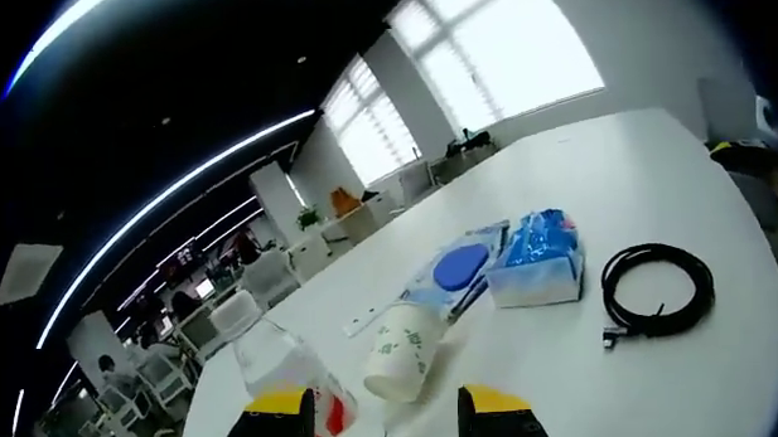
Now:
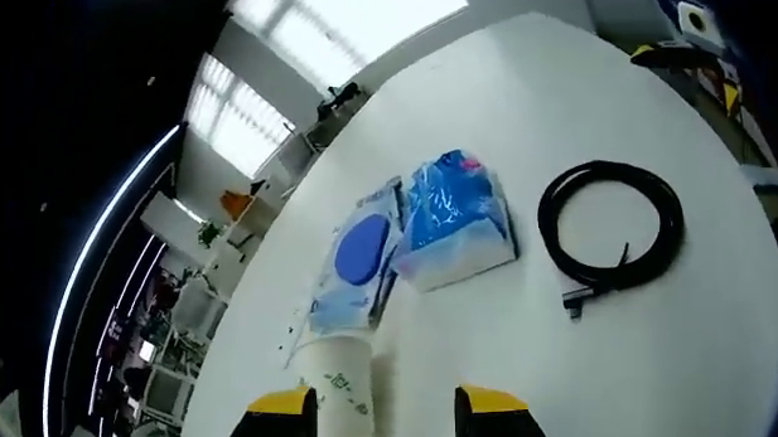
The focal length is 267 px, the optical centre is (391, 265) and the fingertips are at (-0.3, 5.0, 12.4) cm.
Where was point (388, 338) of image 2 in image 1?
[458, 335]
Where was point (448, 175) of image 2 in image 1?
[548, 223]
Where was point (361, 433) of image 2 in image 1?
[410, 391]
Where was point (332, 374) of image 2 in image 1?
[412, 332]
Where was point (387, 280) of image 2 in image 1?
[475, 290]
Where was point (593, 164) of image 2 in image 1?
[655, 246]
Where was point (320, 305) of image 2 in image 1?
[411, 295]
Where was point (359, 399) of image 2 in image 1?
[424, 361]
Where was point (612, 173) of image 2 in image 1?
[669, 255]
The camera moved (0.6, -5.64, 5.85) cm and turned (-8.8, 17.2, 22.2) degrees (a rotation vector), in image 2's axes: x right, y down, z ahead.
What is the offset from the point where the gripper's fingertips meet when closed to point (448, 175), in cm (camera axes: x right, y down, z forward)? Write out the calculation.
Same point in image 1: (548, 223)
Lens distortion: too large to triangulate
Depth: about 23.1 cm
Right of the camera: about 5.2 cm
Down from the camera: about -8.2 cm
Offset = (right, down, depth) - fingertips = (5.2, -8.2, 23.1) - (-0.3, 5.0, 12.4) = (5.5, -13.2, 10.7) cm
Would the fingertips close on that exact spot? no
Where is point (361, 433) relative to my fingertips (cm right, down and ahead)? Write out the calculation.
Same point in image 1: (410, 391)
Lens distortion: too large to triangulate
Depth: about 17.3 cm
Right of the camera: about -2.3 cm
Down from the camera: about 12.8 cm
Offset = (right, down, depth) - fingertips = (-2.3, 12.8, 17.3) - (-0.3, 5.0, 12.4) = (-2.0, 7.8, 4.9) cm
Would the fingertips close on that exact spot? no
